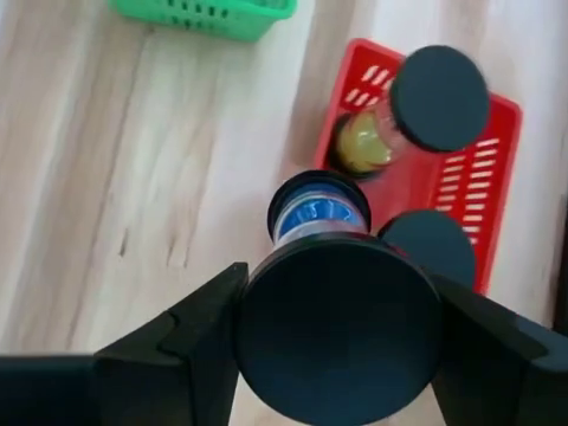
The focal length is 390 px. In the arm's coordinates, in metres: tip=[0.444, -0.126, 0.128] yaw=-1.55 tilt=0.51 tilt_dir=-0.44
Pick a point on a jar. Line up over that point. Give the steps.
Jar: at (339, 337)
Going straight down, the gripper lands at: (329, 280)
Gap right in the image ≈ -0.006 m (measured in the arm's xy plane; from this camera angle, the point appears right of the landing spot)
Gap up in the image ≈ -0.010 m
Image right, in the arm's axes = (cos(yaw), sin(yaw)) = (cos(-1.55), sin(-1.55)) = (0.021, -1.000)
Image up, in the arm's axes = (-sin(yaw), cos(yaw)) = (1.000, 0.021)
Move = gap right · image right + gap up · image up = -0.006 · (0.021, -1.000) + (-0.010) · (1.000, 0.021) = (-0.010, 0.006) m
Target = tip + move = (0.444, -0.126) + (-0.010, 0.006) = (0.434, -0.120) m
Length of the move = √((-0.010)² + 0.006²) = 0.012 m
Lined up to begin with (within 0.02 m)? 0.012 < 0.02, so yes
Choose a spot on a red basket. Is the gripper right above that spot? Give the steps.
Red basket: at (494, 155)
Going straight down, the gripper lands at: (329, 280)
Gap right in the image ≈ 0.135 m
Gap up in the image ≈ 0.065 m
Image right, in the arm's axes = (cos(yaw), sin(yaw)) = (cos(-1.55), sin(-1.55)) = (0.021, -1.000)
Image up, in the arm's axes = (-sin(yaw), cos(yaw)) = (1.000, 0.021)
Move = gap right · image right + gap up · image up = 0.135 · (0.021, -1.000) + 0.065 · (1.000, 0.021) = (0.068, -0.134) m
Target = tip + move = (0.444, -0.126) + (0.068, -0.134) = (0.512, -0.260) m
Length of the move = √(0.068² + (-0.134)²) = 0.150 m
Lined up (within 0.02 m)? 0.150 ≥ 0.02, so no
